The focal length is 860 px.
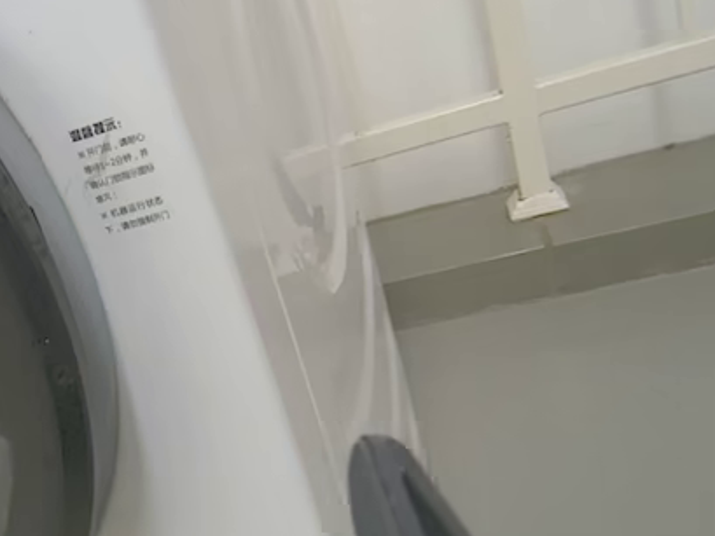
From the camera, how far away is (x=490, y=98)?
1004 millimetres

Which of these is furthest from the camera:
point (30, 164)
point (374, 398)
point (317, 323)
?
point (374, 398)

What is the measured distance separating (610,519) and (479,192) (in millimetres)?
475

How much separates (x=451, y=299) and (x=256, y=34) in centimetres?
63.3

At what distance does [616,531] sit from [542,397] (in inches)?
7.40

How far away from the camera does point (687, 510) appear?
0.72 meters

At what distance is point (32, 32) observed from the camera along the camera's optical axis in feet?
0.97

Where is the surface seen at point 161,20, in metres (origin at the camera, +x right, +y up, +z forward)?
(-0.070, 0.090, 0.306)

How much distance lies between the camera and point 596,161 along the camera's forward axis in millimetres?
1121

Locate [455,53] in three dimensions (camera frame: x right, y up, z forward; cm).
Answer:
(10.0, 23.3, 99.6)

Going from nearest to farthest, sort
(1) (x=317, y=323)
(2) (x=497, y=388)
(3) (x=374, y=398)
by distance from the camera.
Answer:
(1) (x=317, y=323) < (3) (x=374, y=398) < (2) (x=497, y=388)

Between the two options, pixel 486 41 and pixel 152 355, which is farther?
pixel 486 41

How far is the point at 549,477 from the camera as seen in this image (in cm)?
78.7

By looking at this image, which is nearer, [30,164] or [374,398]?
[30,164]

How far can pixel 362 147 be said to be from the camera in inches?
39.82

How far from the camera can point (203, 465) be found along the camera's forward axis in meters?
0.37

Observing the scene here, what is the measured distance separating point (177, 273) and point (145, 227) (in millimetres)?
22

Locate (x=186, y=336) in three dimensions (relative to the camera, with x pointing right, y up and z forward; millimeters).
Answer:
(-69, -28, 345)

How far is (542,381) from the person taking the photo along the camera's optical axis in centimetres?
91.0

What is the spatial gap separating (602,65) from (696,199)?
175 millimetres

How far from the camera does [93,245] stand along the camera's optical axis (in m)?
0.33

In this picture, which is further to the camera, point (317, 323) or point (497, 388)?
point (497, 388)

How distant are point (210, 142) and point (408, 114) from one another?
0.71 meters
